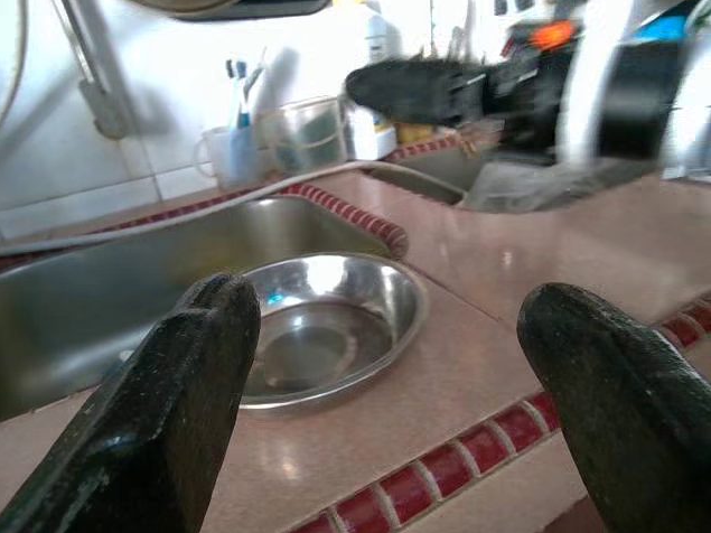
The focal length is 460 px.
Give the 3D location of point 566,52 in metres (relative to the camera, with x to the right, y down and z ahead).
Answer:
(0.090, -0.092, 0.191)

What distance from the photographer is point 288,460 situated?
199 mm

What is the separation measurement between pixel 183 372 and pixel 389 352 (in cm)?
18.2

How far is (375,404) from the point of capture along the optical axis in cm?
22.1

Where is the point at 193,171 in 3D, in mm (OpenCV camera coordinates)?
(-234, -136, 647)

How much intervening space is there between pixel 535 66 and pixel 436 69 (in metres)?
0.043

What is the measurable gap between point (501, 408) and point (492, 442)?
1.9cm

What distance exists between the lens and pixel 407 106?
217 mm

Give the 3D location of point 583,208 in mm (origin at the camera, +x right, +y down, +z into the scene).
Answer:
(204, -52, 399)

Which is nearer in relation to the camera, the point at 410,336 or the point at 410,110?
the point at 410,110

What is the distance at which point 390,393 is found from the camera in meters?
0.227

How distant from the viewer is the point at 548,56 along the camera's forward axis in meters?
0.195

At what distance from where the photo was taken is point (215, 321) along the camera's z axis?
77mm

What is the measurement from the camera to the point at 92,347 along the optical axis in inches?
22.10

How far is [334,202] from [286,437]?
35.4 cm

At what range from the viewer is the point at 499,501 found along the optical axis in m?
0.201

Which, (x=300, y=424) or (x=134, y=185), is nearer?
(x=300, y=424)

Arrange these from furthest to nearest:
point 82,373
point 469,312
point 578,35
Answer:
point 82,373 > point 469,312 > point 578,35

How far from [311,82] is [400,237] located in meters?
0.392

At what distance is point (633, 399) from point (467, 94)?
16.8 cm

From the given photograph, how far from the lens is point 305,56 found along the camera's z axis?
665 mm

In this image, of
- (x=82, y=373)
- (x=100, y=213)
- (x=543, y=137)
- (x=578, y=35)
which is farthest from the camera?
(x=100, y=213)

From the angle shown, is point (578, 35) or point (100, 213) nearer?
point (578, 35)
